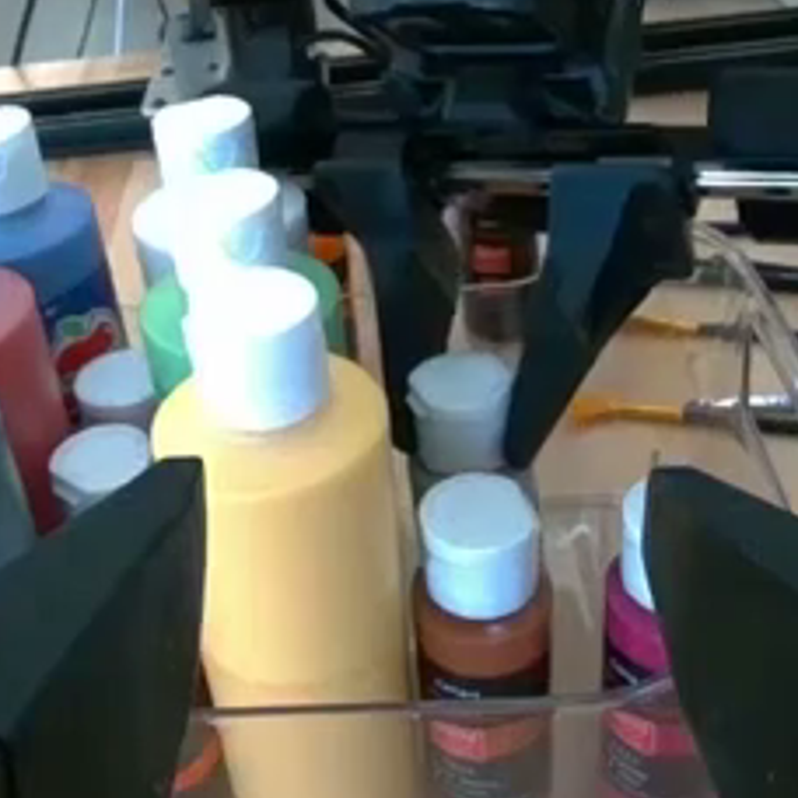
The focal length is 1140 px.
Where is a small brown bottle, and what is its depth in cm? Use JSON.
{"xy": [481, 582], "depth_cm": 25.1}
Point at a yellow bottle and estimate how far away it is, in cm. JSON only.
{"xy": [271, 411], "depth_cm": 22.1}
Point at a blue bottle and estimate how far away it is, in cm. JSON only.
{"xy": [29, 215], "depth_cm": 31.7}
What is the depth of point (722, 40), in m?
0.72
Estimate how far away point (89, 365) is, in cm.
31.9
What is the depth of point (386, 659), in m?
0.26
